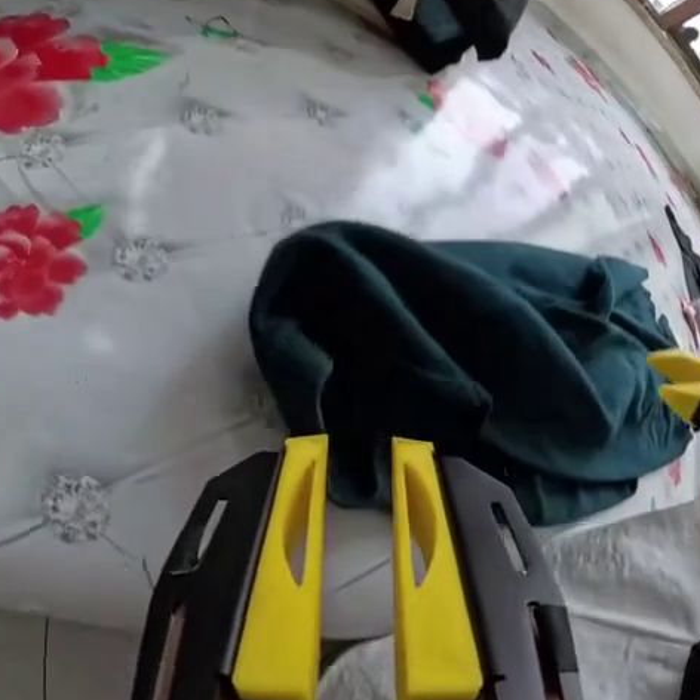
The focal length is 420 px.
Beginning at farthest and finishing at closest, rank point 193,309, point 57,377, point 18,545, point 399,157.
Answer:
point 399,157 → point 193,309 → point 57,377 → point 18,545

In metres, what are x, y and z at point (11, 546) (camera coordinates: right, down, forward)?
(-0.204, 0.102, 0.178)

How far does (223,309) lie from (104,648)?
24.9 cm

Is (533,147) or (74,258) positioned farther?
(533,147)

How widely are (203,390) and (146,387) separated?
39mm

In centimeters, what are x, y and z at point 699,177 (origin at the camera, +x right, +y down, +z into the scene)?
(236.9, -135.7, 219.9)

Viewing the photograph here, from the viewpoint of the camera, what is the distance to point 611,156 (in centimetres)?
115.4

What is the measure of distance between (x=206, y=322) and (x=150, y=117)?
0.221 m

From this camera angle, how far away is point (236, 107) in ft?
1.293

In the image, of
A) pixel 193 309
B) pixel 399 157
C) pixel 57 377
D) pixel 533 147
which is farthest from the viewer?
pixel 533 147

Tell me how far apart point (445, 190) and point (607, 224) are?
562 millimetres

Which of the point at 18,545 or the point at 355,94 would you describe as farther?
the point at 355,94

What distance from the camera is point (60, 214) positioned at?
0.888 ft

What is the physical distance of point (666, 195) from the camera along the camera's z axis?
5.106 feet

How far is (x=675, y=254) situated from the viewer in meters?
1.193

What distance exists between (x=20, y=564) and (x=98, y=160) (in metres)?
0.306

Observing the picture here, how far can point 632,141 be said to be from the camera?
5.071ft

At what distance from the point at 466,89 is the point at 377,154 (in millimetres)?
394

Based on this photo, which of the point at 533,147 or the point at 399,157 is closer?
the point at 399,157

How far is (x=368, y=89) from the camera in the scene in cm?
52.7

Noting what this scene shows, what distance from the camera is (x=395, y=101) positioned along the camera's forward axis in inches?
21.52

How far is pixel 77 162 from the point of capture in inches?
11.48

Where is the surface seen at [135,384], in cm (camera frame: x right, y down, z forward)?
(-13.9, 1.8, 25.1)
